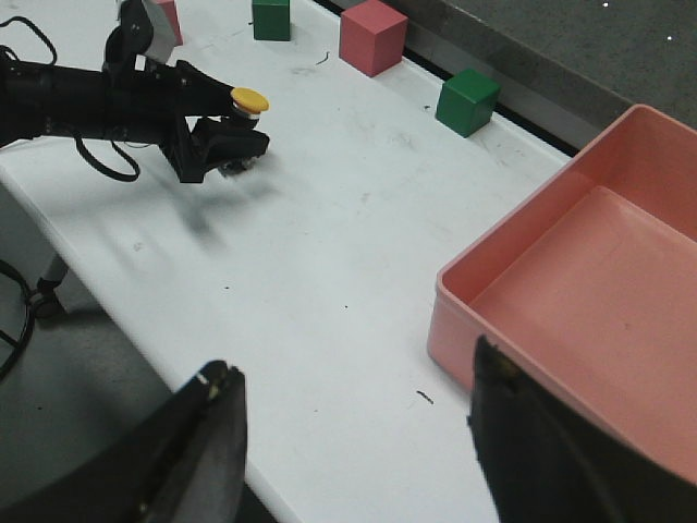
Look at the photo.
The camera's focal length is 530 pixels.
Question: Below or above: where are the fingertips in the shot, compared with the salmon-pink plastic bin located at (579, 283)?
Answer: Below

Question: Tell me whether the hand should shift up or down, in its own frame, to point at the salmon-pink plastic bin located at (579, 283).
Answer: Down

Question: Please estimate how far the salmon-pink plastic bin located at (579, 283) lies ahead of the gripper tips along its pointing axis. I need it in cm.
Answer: 36.1cm

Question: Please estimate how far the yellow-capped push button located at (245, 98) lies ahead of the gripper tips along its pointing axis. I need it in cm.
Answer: 43.3cm

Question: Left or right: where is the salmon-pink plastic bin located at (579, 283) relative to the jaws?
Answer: Right

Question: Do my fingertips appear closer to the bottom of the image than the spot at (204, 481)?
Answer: No

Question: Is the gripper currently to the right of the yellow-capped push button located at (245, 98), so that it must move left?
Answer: Yes

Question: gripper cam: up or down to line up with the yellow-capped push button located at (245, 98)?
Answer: Up

